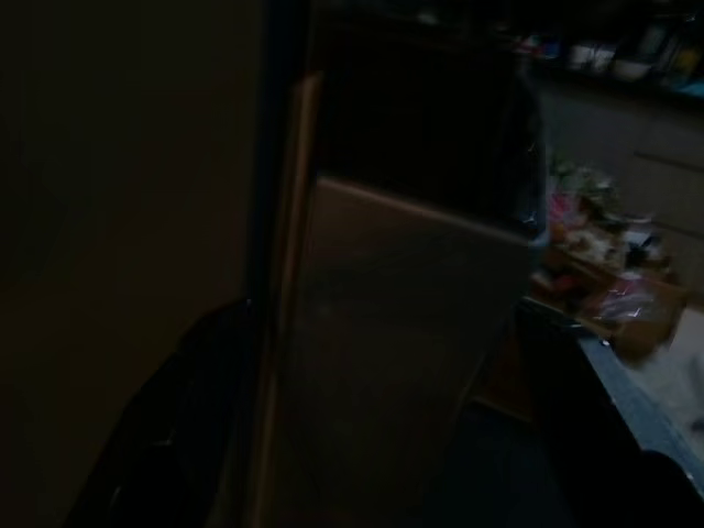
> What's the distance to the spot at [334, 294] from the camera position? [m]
Its depth is about 0.090 meters.
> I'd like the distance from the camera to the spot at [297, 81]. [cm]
9.4 centimeters or so.
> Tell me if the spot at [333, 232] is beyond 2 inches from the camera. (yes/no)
Yes
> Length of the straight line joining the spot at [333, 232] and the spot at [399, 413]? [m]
Estimated: 0.050 meters.
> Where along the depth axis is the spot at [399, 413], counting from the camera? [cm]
The depth is 10.6 centimeters.
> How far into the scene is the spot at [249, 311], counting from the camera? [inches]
The camera is 3.9 inches from the spot at [249, 311].
